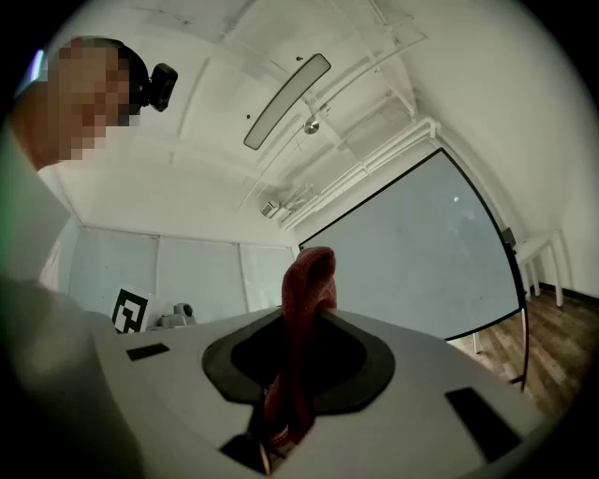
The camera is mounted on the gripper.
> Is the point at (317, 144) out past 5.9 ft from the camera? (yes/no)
Yes.
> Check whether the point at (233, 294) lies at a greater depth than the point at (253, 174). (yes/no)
No.
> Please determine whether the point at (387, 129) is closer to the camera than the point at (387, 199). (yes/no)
No.
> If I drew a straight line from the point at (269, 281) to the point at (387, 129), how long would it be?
11.8 ft.
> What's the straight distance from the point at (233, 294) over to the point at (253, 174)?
7.4 ft.
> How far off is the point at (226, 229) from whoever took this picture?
7.5 ft.
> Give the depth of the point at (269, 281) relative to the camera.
7.9 ft.
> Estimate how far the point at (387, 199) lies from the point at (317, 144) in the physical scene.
7.8 ft.
